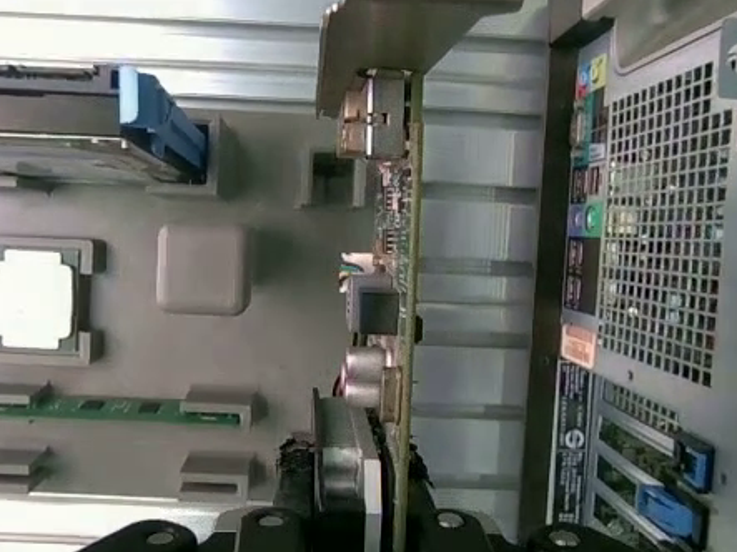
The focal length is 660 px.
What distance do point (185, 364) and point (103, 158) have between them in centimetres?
14.7

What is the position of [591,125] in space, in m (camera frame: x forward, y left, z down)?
(0.321, -0.106, -0.072)

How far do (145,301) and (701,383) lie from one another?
254mm

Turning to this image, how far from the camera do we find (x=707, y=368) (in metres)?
0.23

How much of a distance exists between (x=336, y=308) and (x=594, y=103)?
16.1 centimetres

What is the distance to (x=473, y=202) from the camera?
0.36m

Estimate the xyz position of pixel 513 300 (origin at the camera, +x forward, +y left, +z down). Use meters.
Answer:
(0.362, -0.078, 0.013)

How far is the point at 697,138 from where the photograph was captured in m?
0.24

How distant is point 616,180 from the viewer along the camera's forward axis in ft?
0.97

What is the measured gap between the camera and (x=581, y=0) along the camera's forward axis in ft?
0.99

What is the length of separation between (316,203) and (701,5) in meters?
0.17

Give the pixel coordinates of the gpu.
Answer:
(405,268)

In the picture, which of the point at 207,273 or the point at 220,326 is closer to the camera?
the point at 207,273

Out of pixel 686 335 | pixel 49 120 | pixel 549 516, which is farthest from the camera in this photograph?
pixel 549 516

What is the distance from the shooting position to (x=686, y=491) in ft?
0.77

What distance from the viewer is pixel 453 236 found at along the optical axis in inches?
14.07

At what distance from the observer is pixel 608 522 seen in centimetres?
32.9

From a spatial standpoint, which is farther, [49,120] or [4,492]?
[4,492]
